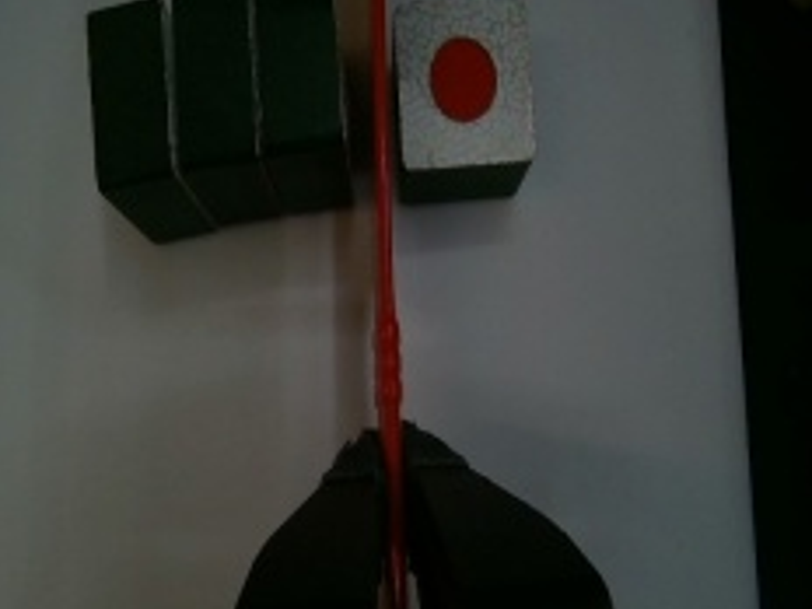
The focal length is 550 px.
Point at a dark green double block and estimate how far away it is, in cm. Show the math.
Location: (229, 110)
Edges: (97, 129), (342, 88)
Apparent size = √((342 - 97)² + (129 - 88)²) = 248 px
Actual size ≈ 6.0 cm
Distance from the camera = focal length · actual size / apparent size = 550 · 6.0 / 248 = 13.3 cm
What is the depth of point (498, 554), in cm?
8.3
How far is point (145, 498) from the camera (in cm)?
16.9
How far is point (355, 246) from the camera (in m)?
0.171
